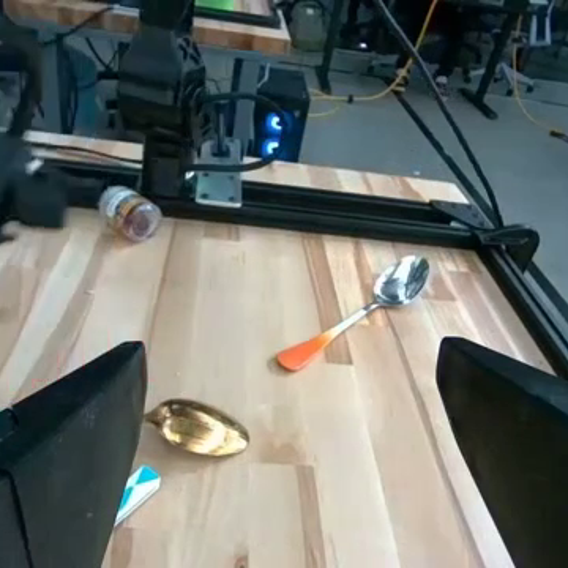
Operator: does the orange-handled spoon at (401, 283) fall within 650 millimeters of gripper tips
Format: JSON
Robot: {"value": true}
